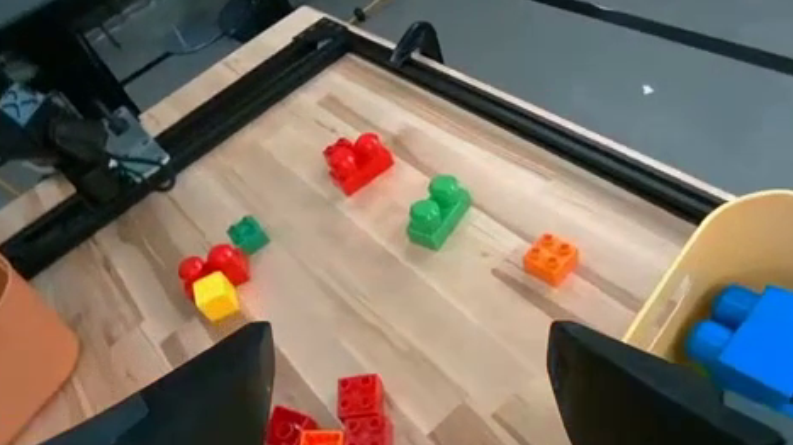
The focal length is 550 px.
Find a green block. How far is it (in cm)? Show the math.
Pixel: (435, 213)
Edges: (414, 242), (458, 184)
Span in pixels = √((458 - 414)² + (242 - 184)²) = 73 px
Real span ≈ 6.7 cm
Distance = focal length × real span / span in pixels = 550 × 6.7 / 73 = 50.5 cm
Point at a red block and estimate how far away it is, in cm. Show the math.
Pixel: (360, 160)
Edges: (331, 177), (379, 142)
Span in pixels = √((379 - 331)² + (177 - 142)²) = 59 px
Real span ≈ 6.2 cm
Distance = focal length × real span / span in pixels = 550 × 6.2 / 59 = 57.8 cm
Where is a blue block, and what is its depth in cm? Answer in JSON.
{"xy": [759, 367], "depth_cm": 30.4}
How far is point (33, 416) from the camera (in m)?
0.52
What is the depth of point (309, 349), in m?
0.48
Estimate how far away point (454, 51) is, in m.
2.27
